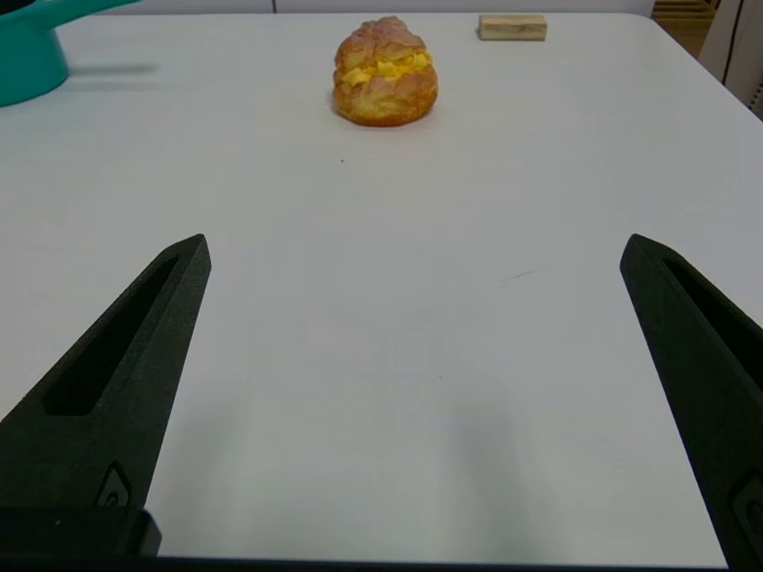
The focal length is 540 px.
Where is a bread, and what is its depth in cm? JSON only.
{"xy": [386, 74], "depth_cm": 35.8}
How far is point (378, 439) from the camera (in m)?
0.207
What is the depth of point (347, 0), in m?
0.561
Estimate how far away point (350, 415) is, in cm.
21.4
